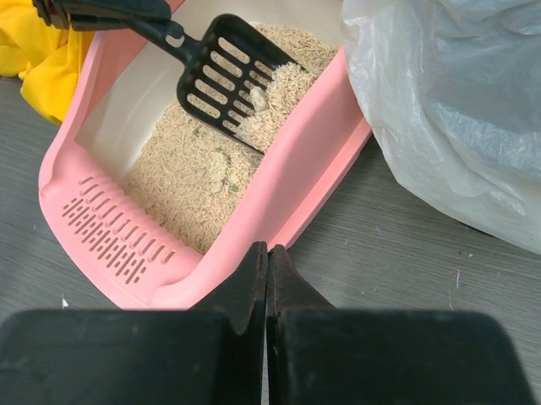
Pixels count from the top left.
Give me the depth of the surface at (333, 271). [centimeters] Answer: Roughly 36.0 cm from the viewpoint.
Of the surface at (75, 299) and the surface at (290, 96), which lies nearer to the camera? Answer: The surface at (290, 96) is the nearer one.
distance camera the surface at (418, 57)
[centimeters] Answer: Looks like 18.8 cm.
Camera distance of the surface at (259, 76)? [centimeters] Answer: Close to 35.4 cm.
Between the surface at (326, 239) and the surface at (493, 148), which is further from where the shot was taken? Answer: The surface at (326, 239), I'd say.
